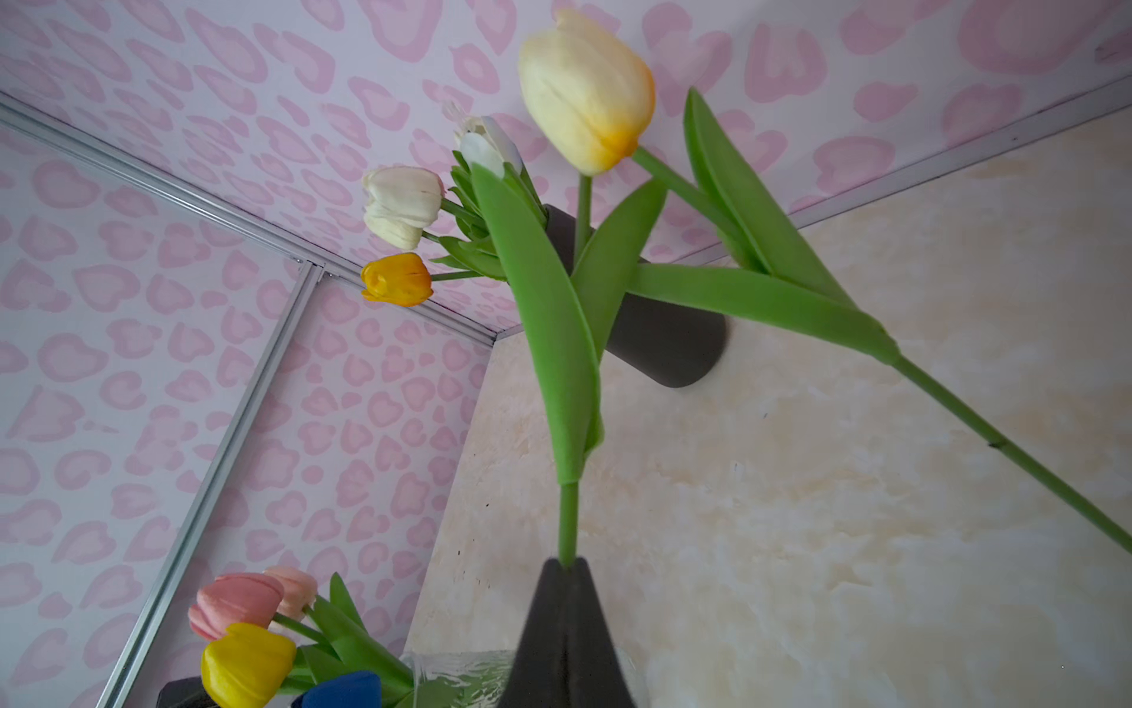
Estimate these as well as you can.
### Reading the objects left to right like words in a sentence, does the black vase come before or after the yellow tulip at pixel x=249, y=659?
after

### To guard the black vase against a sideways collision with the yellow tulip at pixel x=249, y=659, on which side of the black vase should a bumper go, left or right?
left

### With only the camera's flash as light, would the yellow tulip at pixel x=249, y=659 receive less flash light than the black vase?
no

